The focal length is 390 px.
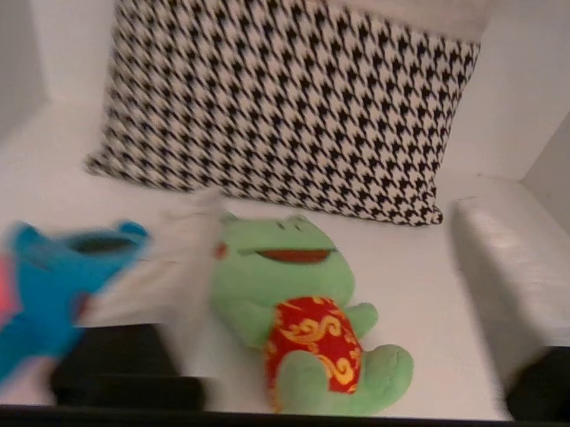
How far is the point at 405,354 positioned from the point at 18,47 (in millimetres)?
566

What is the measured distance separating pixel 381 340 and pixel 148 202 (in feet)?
0.999

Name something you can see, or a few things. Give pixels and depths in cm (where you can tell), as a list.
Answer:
- black-and-white houndstooth pillow (288, 107): 46.7 cm
- blue creature (33, 303)

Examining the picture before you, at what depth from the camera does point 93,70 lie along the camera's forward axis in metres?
0.545

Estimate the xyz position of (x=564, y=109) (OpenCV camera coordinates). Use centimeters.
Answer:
(46.1, -17.2, 60.9)

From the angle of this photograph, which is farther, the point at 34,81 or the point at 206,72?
the point at 34,81

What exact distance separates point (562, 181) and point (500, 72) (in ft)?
0.708

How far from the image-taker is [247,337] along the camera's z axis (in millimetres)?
313

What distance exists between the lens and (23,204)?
41.4cm

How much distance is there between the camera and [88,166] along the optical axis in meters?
0.488

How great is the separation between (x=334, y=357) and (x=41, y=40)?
1.823ft

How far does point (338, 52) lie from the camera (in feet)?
1.462

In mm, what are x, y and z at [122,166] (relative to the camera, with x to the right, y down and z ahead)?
(-199, -57, 482)

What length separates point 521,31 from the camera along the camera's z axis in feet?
1.769

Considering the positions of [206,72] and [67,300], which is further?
[206,72]

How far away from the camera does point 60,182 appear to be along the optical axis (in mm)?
455

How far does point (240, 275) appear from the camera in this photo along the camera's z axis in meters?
0.333

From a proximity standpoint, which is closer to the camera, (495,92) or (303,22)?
(303,22)
